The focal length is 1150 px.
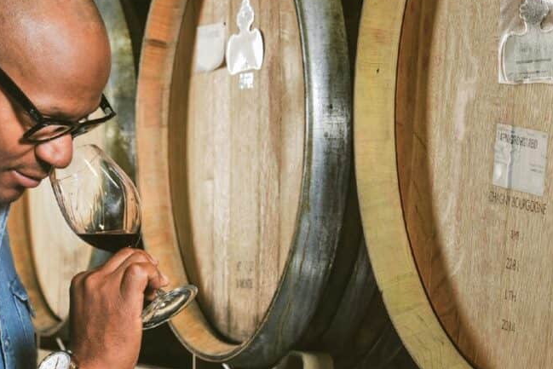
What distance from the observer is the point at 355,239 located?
242 cm

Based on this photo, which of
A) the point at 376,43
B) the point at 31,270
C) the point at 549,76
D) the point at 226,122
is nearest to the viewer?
the point at 549,76

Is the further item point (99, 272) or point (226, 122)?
point (226, 122)

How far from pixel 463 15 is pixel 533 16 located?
8.5 inches

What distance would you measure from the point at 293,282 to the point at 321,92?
0.40 meters

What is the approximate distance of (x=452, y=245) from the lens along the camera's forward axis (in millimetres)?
2177

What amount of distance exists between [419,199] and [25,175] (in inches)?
30.3

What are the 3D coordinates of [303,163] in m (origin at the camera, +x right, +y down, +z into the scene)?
(0.06, -0.04, 2.36)

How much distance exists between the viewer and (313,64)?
2351 mm

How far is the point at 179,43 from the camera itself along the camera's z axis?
3.03 m

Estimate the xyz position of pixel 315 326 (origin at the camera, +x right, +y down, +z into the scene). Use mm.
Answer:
(86, 313, 2521)

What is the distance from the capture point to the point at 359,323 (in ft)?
8.30

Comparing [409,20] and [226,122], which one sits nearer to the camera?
[409,20]

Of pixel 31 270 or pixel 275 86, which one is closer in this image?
pixel 275 86

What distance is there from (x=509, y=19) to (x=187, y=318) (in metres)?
1.18

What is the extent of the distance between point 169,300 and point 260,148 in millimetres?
546

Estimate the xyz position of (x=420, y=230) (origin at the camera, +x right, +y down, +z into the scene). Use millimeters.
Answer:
(280, 90, 2247)

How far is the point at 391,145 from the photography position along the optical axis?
2.30 meters

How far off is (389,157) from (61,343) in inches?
63.5

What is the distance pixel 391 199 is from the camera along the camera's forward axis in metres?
2.27

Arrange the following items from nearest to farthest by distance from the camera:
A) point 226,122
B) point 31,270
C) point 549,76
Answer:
1. point 549,76
2. point 226,122
3. point 31,270

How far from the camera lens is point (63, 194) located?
7.37 feet

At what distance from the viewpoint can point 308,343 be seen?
255 centimetres
